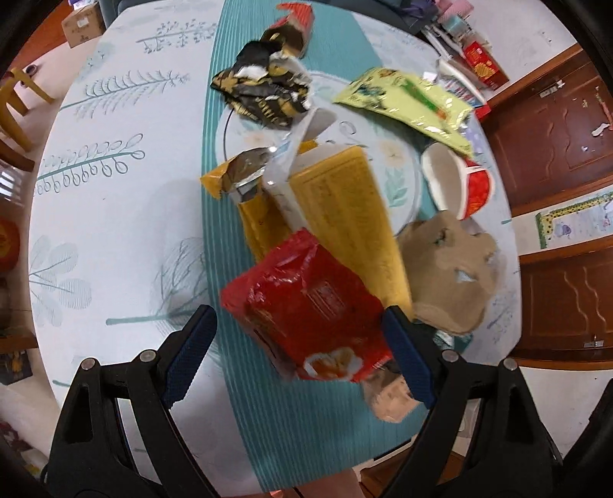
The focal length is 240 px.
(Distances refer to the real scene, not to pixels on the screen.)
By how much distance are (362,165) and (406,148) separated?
0.573ft

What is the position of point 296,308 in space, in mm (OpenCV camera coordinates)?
(-2, 31, 106)

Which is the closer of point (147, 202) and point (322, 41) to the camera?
point (147, 202)

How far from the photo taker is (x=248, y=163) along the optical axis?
131 mm

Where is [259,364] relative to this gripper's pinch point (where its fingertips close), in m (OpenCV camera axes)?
(-0.029, 0.054, 0.021)

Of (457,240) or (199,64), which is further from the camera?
(199,64)

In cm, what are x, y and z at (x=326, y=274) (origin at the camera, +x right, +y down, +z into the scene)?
(1.2, 1.5, 10.3)

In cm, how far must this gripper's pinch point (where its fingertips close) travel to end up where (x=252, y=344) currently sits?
5.6

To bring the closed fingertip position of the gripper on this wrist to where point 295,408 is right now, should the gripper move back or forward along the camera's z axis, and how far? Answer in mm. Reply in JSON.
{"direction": "forward", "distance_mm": 21}

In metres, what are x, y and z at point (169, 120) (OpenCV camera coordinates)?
(-0.113, -0.104, 0.162)

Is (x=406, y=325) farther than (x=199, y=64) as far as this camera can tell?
No

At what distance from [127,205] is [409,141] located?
0.944 ft

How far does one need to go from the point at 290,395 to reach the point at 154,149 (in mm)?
222

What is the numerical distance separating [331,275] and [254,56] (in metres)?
0.164

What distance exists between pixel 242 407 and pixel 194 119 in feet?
0.769

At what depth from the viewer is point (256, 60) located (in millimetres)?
136

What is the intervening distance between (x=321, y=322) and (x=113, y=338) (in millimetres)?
151

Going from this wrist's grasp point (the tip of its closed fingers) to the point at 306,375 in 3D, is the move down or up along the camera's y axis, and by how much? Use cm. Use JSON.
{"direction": "down", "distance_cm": 4.4}

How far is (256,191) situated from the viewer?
0.399 feet

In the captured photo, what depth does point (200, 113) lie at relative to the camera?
0.171m

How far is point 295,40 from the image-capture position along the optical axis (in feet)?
0.637

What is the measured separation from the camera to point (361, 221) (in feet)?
0.352

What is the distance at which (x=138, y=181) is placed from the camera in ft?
0.483

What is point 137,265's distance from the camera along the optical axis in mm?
138

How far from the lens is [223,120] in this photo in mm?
176

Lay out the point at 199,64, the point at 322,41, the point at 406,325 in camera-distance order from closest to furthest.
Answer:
the point at 406,325
the point at 199,64
the point at 322,41

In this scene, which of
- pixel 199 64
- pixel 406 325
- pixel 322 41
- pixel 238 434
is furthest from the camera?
pixel 322 41
